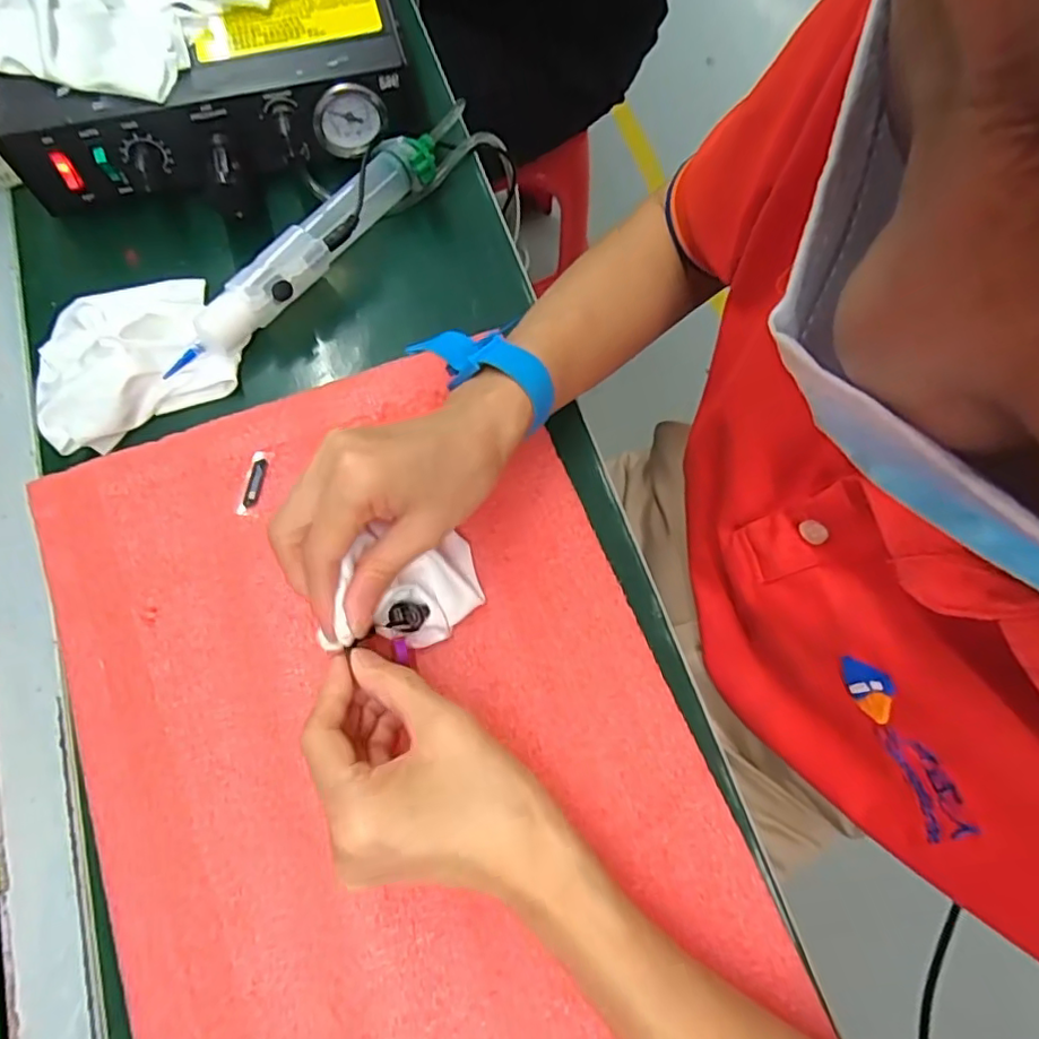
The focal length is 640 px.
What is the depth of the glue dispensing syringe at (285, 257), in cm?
37.0
